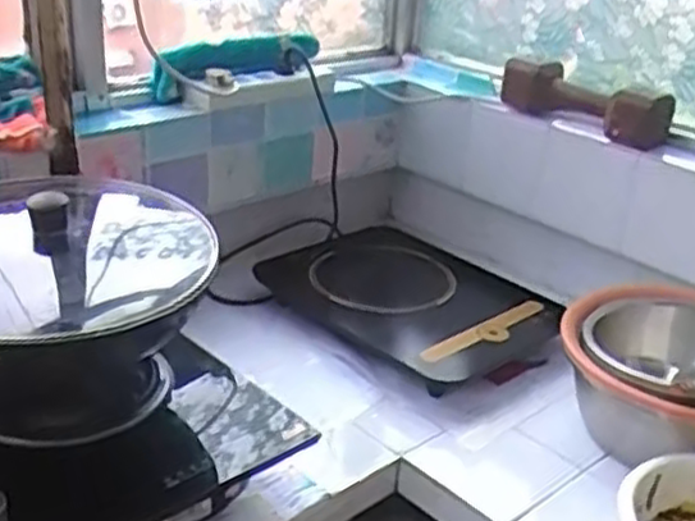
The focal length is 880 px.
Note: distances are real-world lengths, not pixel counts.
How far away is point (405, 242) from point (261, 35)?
1.262ft

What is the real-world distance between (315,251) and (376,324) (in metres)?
0.172

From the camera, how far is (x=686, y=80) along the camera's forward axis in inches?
47.48

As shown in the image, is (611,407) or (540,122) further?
(540,122)

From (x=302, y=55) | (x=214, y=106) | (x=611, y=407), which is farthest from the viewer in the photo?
(x=302, y=55)

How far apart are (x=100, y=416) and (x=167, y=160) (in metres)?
0.409

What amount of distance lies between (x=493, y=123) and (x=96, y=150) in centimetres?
59.5

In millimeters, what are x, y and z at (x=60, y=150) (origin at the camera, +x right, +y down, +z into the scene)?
(-335, -129, 1036)

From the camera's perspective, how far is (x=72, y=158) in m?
1.032

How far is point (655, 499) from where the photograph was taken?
0.899 meters

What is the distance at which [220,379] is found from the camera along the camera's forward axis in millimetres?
1480

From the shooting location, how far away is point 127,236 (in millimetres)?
1019

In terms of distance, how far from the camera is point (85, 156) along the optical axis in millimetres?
1068

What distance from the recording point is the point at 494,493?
1.054 metres

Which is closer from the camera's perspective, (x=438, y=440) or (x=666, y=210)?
(x=438, y=440)

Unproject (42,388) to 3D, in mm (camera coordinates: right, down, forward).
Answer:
(-275, 116, 800)

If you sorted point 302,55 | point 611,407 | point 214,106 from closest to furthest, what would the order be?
point 611,407, point 214,106, point 302,55

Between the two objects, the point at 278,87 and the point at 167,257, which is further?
the point at 278,87

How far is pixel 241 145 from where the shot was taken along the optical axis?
49.48 inches

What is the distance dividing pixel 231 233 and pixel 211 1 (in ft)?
1.208

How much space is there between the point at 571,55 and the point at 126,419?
84.3cm

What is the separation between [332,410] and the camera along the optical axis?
105.3 cm

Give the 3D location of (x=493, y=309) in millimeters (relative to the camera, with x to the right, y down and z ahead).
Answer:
(207, 69, 1242)
